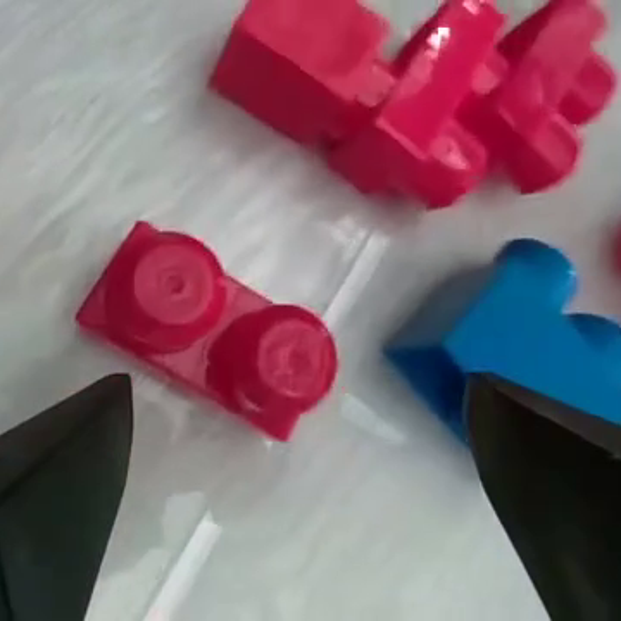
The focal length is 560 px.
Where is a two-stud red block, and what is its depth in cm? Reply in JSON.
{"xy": [476, 102], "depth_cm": 17.5}
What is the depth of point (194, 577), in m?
0.15
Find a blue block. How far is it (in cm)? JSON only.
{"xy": [492, 326], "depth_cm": 15.9}
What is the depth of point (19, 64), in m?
0.16
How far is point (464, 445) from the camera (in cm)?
18.6
